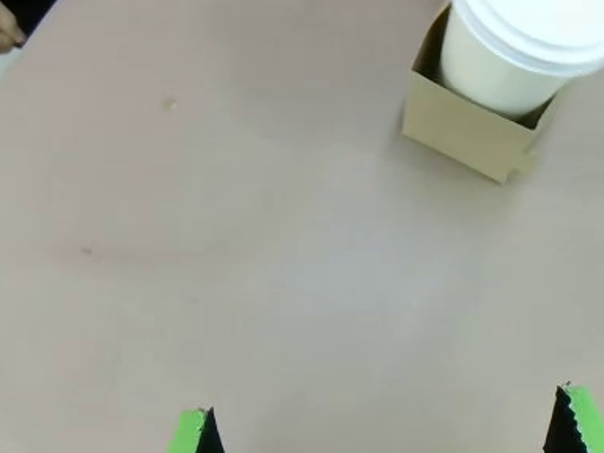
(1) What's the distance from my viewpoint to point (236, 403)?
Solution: approximately 14.8 inches
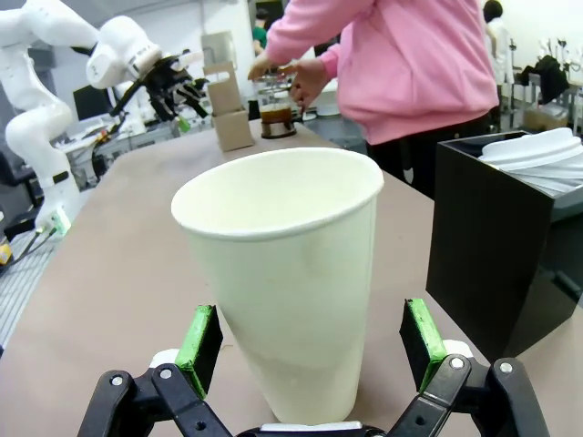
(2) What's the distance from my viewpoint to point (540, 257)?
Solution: approximately 6.0 inches
